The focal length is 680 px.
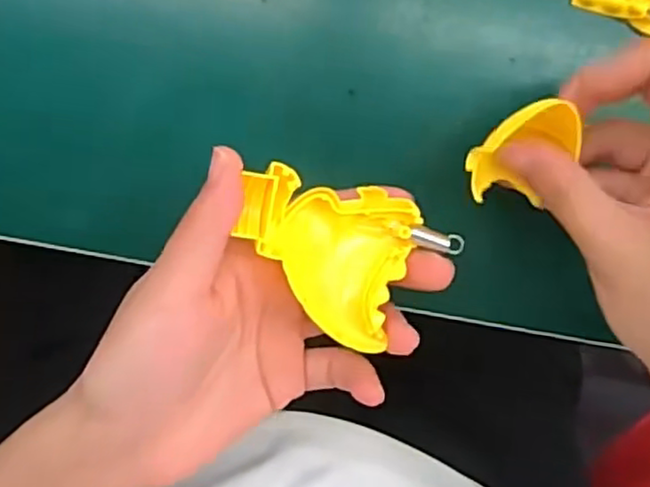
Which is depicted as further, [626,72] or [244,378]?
[244,378]

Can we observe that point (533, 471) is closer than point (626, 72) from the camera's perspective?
No

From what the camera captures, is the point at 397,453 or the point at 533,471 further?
the point at 533,471

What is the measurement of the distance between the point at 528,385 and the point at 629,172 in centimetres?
19.1

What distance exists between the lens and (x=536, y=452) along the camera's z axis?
1.348 ft

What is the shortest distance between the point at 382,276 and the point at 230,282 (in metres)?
0.06

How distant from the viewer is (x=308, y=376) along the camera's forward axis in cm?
27.3

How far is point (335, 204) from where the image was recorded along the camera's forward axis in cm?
25.9

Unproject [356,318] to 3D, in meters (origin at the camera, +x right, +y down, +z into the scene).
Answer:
(0.012, 0.028, 0.256)

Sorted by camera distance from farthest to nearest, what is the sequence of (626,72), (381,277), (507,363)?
(507,363)
(381,277)
(626,72)

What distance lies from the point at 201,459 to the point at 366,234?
0.11 metres

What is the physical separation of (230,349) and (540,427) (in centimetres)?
23.9

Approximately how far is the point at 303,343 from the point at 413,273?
2.28 inches

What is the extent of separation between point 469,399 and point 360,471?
8.3 centimetres

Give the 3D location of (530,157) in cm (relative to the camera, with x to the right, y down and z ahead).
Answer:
(7.3, -3.1, 24.3)

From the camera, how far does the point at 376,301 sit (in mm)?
250

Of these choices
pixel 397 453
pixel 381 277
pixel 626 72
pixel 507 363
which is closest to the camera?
pixel 626 72

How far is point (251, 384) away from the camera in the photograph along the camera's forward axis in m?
0.27

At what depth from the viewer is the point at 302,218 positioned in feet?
0.86

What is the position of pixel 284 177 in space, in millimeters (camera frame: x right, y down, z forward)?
(-14, -23, 236)

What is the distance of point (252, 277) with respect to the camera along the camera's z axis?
257mm

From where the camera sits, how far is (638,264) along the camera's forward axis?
0.23 meters

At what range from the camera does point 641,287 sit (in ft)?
0.76
